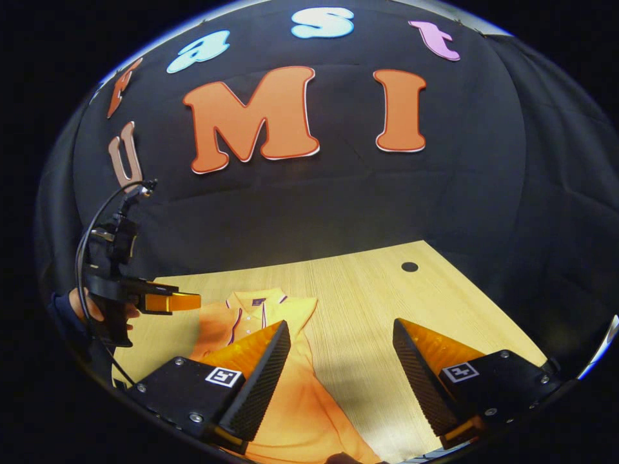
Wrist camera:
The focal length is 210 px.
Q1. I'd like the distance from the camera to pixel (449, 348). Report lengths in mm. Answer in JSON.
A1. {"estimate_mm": 79}

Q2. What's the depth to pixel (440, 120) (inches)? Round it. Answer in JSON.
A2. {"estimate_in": 17}

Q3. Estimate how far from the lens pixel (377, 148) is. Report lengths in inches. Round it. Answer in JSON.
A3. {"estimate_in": 19}

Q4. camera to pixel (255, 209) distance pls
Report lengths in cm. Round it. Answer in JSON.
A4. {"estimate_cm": 57}

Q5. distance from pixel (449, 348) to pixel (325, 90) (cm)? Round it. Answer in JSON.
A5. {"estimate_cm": 57}

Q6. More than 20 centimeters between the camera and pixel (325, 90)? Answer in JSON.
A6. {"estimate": true}

